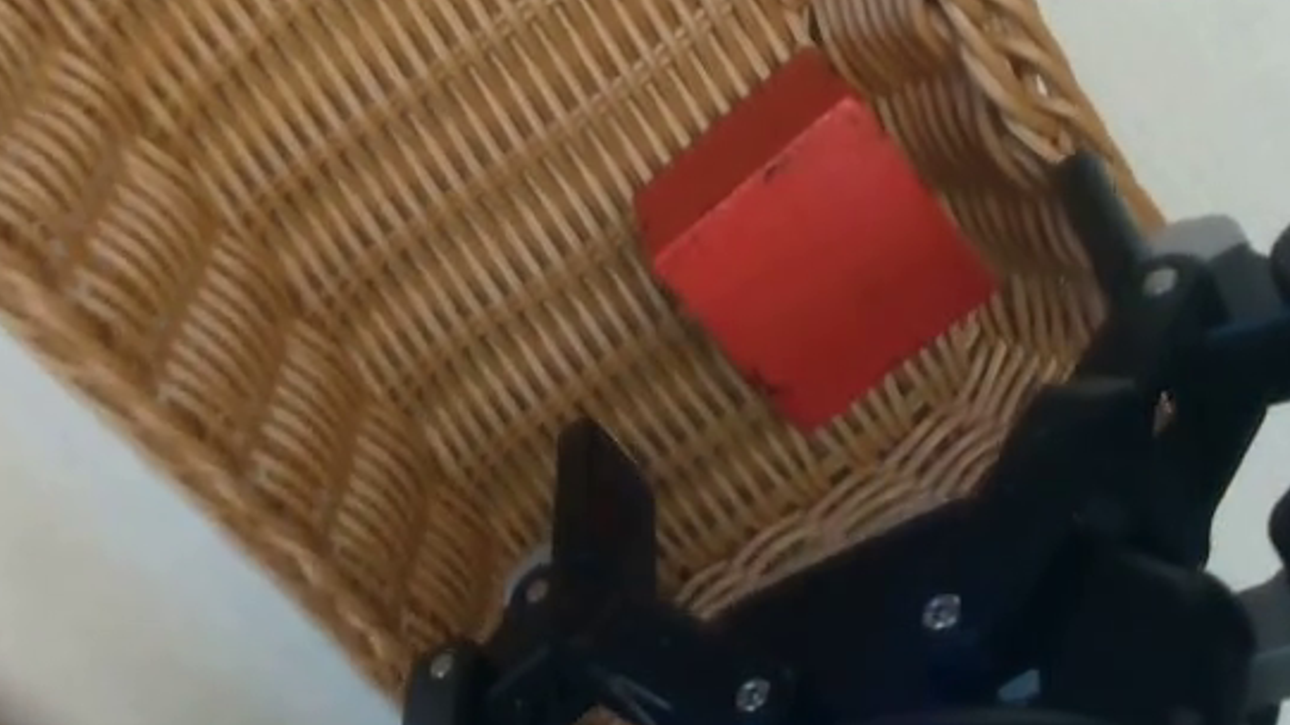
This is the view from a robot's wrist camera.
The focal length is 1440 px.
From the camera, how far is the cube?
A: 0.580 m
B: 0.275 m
B: 0.275 m
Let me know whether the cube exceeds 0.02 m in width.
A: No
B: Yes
B: Yes
